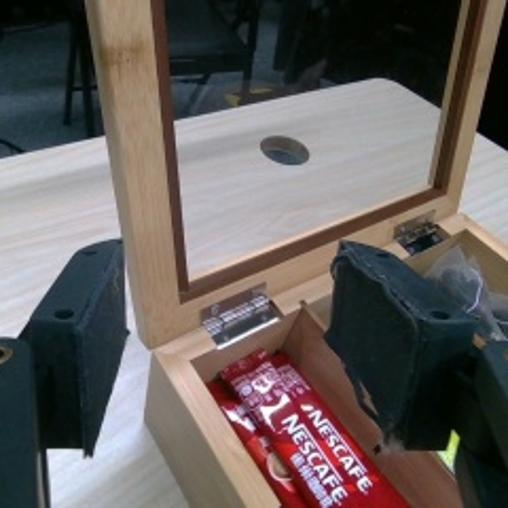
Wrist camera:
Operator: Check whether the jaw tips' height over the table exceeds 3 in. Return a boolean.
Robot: true
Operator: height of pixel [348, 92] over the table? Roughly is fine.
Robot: about 6 in
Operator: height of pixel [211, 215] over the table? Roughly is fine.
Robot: about 5 in
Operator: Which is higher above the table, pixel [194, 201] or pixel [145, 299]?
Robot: pixel [194, 201]
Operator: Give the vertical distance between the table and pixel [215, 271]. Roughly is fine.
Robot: about 4 in
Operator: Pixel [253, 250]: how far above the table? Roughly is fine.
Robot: about 4 in
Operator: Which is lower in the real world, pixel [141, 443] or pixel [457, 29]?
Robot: pixel [141, 443]
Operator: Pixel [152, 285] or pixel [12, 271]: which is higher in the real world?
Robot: pixel [152, 285]
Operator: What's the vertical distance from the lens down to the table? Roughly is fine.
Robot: about 10 in
